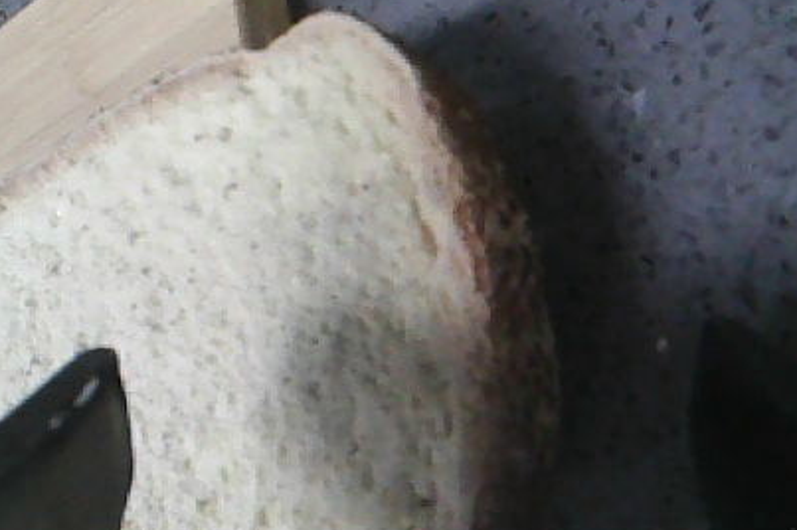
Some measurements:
Describe the move, relative to the hand, that would put the fingertips at the bread @ (289, 234). I need it in cm.
=> 2.0 cm left, 0.5 cm up, 3.6 cm forward
